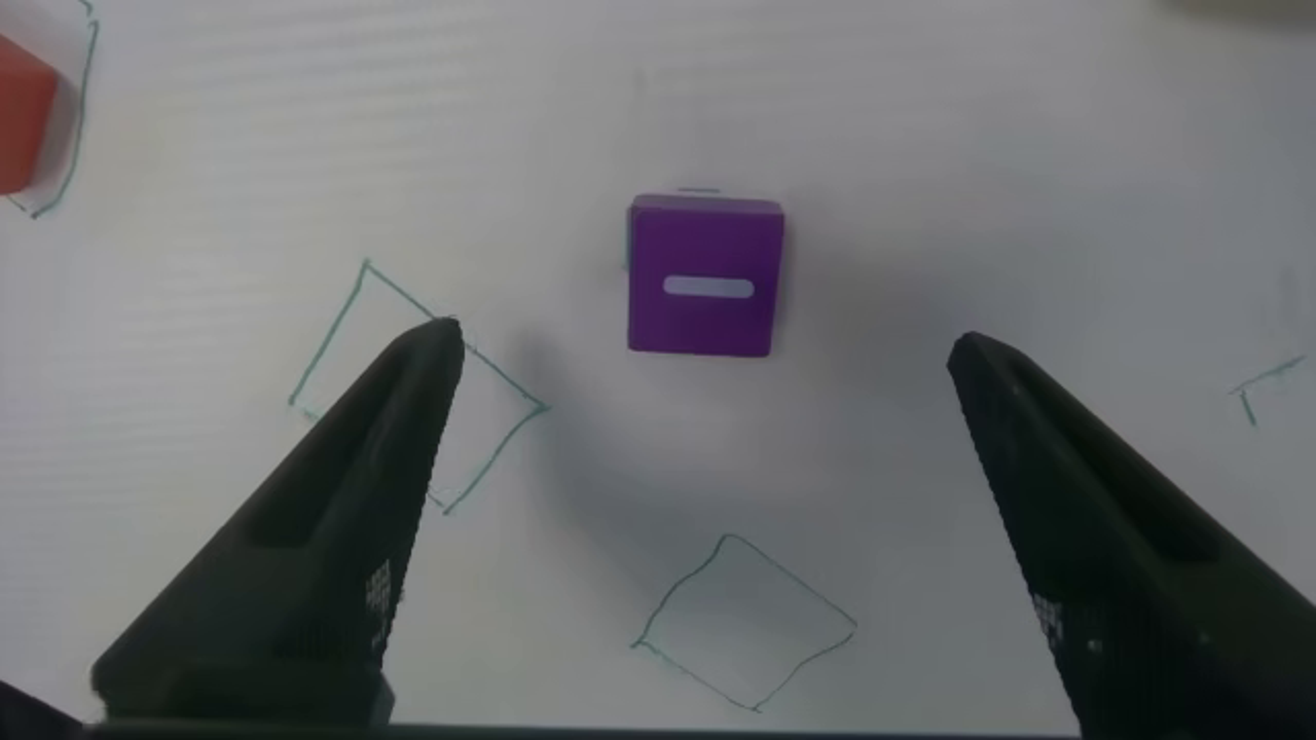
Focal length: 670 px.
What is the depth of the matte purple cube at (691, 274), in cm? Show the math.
Physical span ≈ 2.9 cm
Edge pixels: (630, 271), (778, 279)
Span in the image = √((778 - 630)² + (279 - 271)²) = 148 px
Depth = focal length × physical span / span in the image = 670 × 2.9 / 148 = 13.1 cm
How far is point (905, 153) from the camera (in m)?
0.135
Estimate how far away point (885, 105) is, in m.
0.131
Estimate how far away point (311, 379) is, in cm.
16.2
